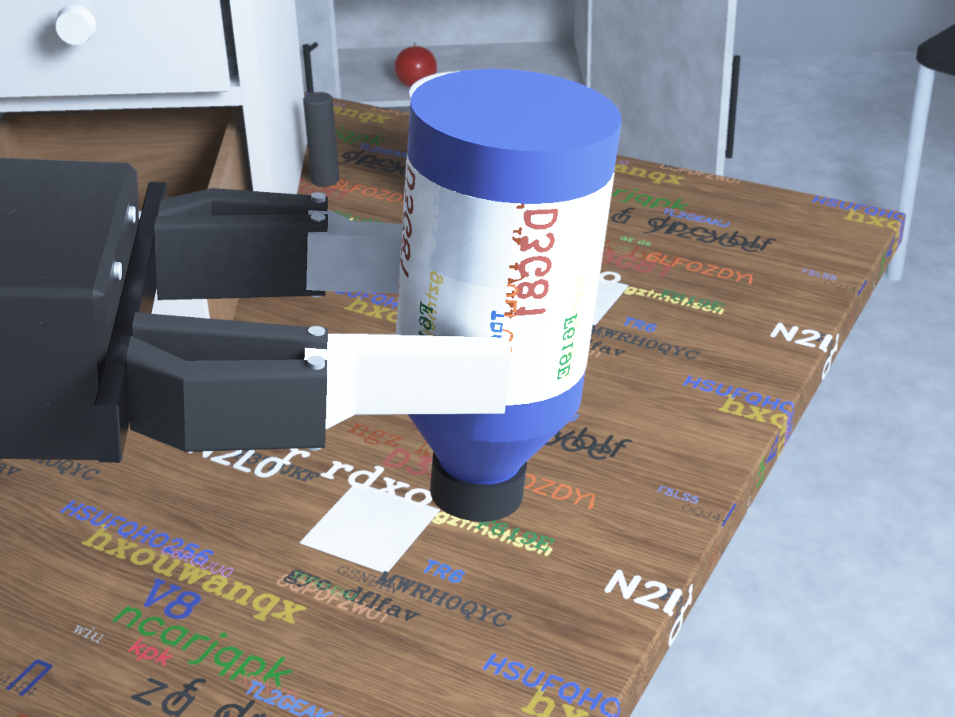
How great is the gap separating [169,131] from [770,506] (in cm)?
133.6

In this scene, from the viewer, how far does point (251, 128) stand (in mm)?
1094

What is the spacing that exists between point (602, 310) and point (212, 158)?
1.110 feet

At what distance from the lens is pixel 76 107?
3.555 feet

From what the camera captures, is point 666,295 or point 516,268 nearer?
point 516,268

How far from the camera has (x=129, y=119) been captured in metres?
1.14

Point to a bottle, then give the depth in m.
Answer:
[504, 260], 0.388 m

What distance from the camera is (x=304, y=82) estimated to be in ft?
7.52

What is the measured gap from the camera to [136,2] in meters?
1.03

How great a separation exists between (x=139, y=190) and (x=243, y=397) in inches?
33.33

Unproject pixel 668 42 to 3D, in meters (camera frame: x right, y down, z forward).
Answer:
(0.292, -0.483, 2.214)

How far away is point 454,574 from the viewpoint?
85.8 cm

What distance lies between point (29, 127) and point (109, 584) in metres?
0.45

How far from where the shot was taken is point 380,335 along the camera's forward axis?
39.5 centimetres

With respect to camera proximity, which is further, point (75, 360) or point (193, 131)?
point (193, 131)

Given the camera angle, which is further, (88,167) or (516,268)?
(88,167)

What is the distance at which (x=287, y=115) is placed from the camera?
1.22 meters

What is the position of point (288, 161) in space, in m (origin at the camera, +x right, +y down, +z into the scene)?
(-0.160, -0.166, 1.221)
